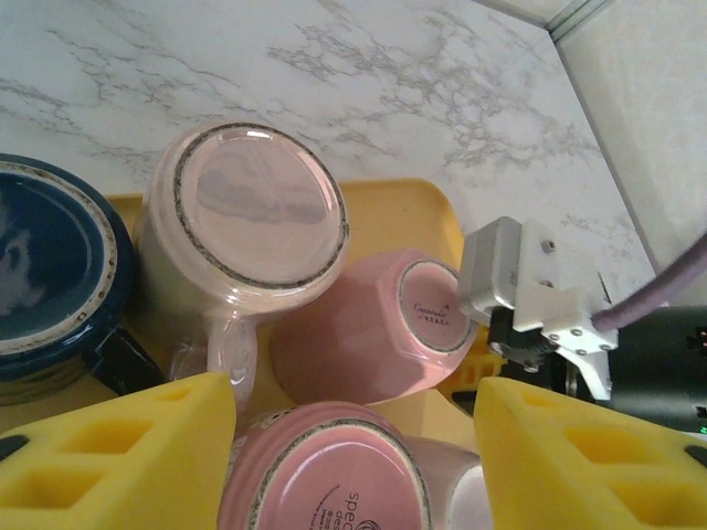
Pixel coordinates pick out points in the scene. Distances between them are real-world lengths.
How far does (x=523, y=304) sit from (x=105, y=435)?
0.139 meters

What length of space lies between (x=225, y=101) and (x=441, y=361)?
249mm

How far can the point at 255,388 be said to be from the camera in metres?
0.261

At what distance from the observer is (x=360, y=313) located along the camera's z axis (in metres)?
0.207

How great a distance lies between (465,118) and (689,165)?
413 mm

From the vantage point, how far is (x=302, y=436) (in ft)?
0.485

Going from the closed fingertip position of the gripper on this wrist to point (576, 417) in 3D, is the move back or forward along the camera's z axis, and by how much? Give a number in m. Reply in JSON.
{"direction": "back", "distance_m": 0.024}

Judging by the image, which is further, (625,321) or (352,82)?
(352,82)

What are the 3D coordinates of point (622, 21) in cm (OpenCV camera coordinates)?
(44.3, -39.5, 70.0)

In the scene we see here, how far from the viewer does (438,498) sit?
190mm

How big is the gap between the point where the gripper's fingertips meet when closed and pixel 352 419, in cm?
7.0

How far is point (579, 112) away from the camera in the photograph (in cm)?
67.9

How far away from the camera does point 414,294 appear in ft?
0.673

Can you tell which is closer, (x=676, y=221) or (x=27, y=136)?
(x=27, y=136)

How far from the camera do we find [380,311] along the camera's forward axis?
0.199m

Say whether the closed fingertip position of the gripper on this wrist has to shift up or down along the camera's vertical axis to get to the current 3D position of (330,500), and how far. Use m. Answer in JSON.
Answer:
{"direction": "down", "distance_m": 0.053}

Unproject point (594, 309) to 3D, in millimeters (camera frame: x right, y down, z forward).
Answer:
(90, 17, 159)

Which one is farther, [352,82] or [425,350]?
[352,82]

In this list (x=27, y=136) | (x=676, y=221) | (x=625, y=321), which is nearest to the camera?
(x=625, y=321)

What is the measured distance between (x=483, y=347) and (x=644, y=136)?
2.164 ft

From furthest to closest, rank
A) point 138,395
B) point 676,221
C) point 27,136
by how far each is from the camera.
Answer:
point 676,221 > point 27,136 > point 138,395

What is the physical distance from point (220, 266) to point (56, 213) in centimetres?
6.6

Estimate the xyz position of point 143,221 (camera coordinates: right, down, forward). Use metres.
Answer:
(-0.082, -0.016, 0.168)

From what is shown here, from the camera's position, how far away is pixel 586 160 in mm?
631

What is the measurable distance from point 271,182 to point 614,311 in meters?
0.137

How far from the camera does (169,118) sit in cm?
29.4

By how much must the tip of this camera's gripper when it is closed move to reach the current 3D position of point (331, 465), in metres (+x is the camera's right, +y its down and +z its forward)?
(-0.008, 0.042, 0.057)
